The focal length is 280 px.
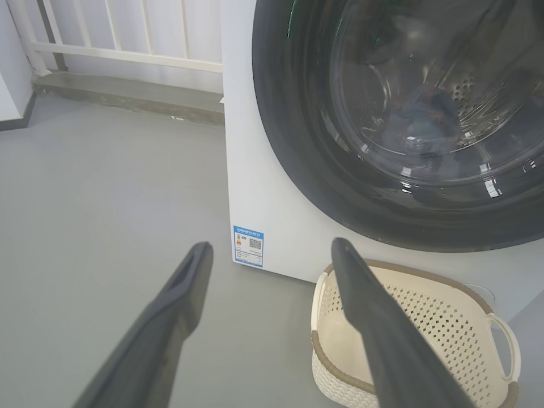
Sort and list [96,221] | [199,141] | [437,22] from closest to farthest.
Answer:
[437,22] → [96,221] → [199,141]

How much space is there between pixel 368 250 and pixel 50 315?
61.4cm

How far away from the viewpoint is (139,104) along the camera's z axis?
1.093 meters

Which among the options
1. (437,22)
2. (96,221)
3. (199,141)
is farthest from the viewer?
(199,141)

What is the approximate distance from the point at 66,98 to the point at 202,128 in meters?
0.634

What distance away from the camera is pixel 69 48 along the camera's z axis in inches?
44.25

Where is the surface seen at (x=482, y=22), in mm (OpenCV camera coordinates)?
(257, -222, 326)

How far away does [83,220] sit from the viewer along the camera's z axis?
0.701 metres

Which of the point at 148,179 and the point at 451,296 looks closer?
the point at 451,296

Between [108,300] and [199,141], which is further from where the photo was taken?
[199,141]

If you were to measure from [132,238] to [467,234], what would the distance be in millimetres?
692

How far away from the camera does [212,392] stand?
432mm

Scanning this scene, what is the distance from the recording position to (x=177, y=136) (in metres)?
1.034

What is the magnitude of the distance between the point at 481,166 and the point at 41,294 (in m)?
0.810

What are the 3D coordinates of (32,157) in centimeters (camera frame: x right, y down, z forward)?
(-76.9, -14.8, 88.2)

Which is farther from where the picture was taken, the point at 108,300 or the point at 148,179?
the point at 148,179

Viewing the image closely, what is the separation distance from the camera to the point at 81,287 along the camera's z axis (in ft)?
1.816

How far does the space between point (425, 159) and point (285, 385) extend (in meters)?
0.441

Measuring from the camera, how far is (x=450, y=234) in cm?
41.1

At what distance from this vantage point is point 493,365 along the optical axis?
385 millimetres

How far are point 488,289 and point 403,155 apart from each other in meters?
0.316

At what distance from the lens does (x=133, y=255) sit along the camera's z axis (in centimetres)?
63.6

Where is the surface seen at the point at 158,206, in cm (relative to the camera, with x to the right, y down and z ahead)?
(-31.7, 0.8, 77.9)
